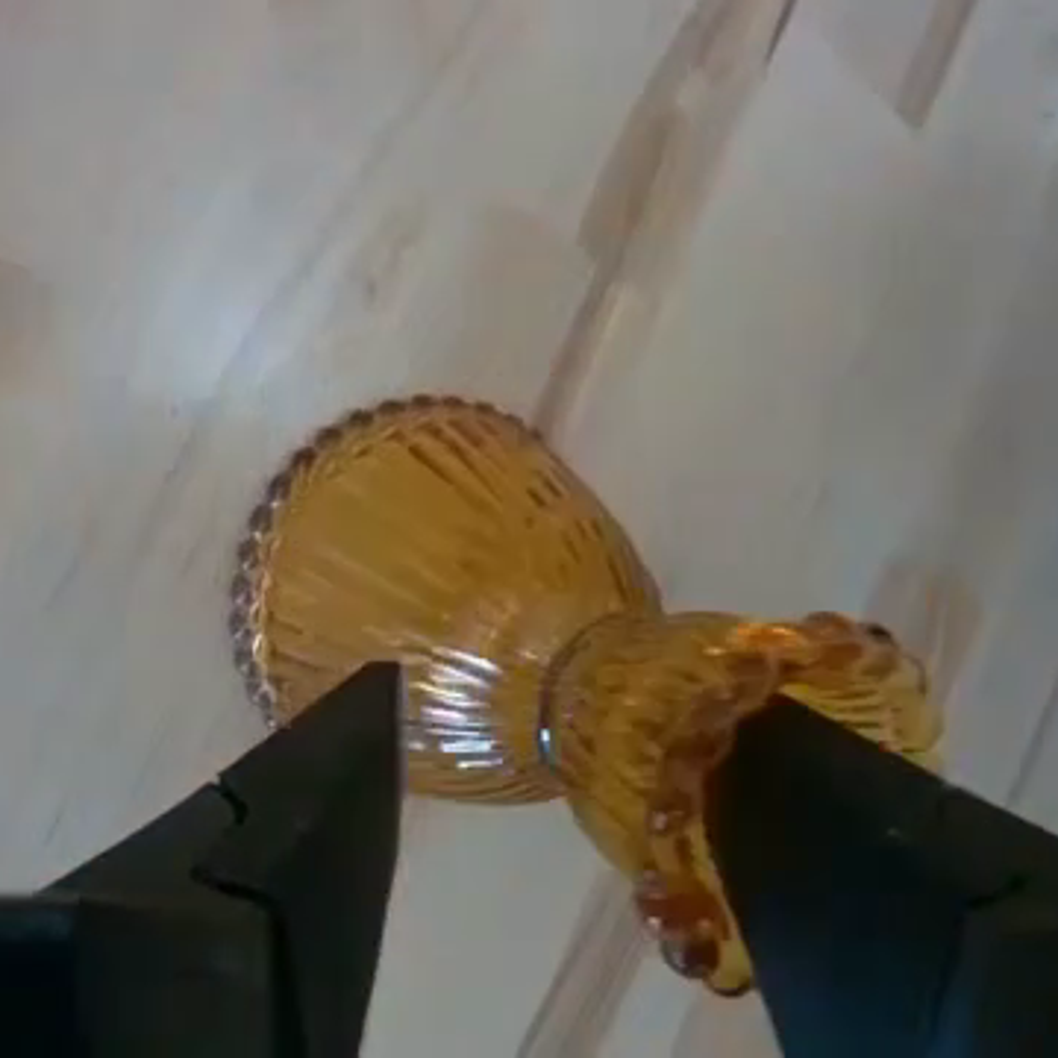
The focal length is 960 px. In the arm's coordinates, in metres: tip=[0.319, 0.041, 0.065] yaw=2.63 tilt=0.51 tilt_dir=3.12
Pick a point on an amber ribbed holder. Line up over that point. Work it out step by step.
Amber ribbed holder: at (439, 556)
Spot straight below the gripper: (552, 703)
Offset right in the image ≈ 0.000 m
Offset up in the image ≈ 0.013 m
Image right, in the arm's axes = (cos(yaw), sin(yaw)) = (cos(2.63), sin(2.63)) = (-0.872, 0.490)
Image up, in the arm's axes = (-sin(yaw), cos(yaw)) = (-0.490, -0.872)
Move = offset right × image right + offset up × image up = 0.000 × (-0.872, 0.490) + 0.013 × (-0.490, -0.872) = (-0.006, -0.011) m
Target = tip + move = (0.319, 0.041) + (-0.006, -0.011) = (0.313, 0.030) m
Distance to move = √((-0.006)² + (-0.011)²) = 0.013 m
Lined up to begin with (within 0.02 m)? 0.013 < 0.02, so yes
